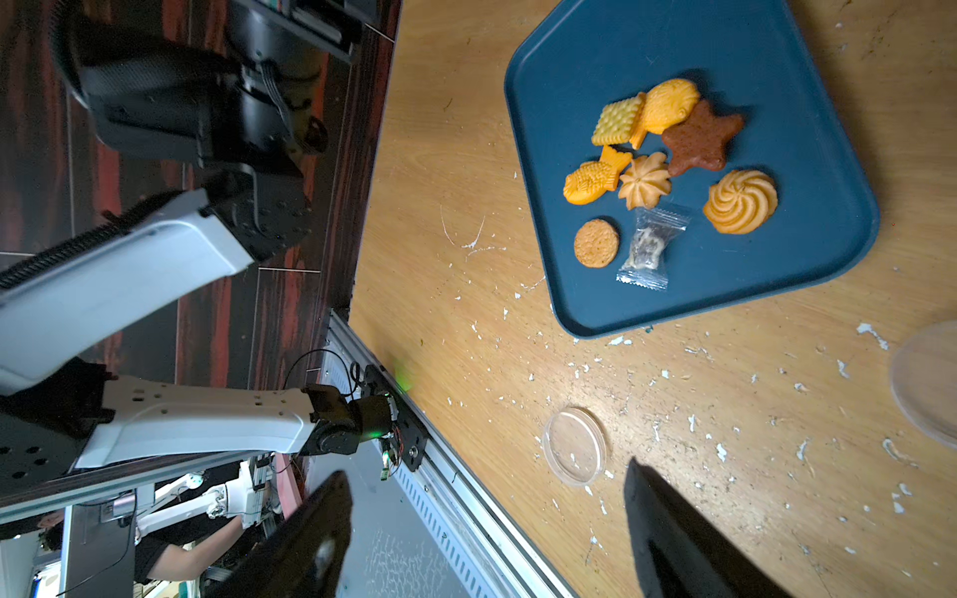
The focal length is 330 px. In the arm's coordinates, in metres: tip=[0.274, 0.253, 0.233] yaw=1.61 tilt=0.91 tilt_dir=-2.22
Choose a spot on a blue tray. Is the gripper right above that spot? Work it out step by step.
Blue tray: at (606, 48)
Where the gripper would land: (695, 382)
Gap right in the image ≈ -0.062 m
Gap up in the image ≈ 0.278 m
Image right, in the arm's axes = (cos(yaw), sin(yaw)) = (cos(1.61), sin(1.61)) = (-0.039, 0.999)
Image up, in the arm's axes = (-sin(yaw), cos(yaw)) = (-0.999, -0.039)
Move = gap right × image right + gap up × image up = -0.062 × (-0.039, 0.999) + 0.278 × (-0.999, -0.039) = (-0.275, -0.073) m
New position = tip + move = (0.274, 0.253) + (-0.275, -0.073) = (-0.001, 0.180) m
Distance to move = √((-0.275)² + (-0.073)²) = 0.285 m
Lined up (within 0.02 m)? 0.285 ≥ 0.02, so no
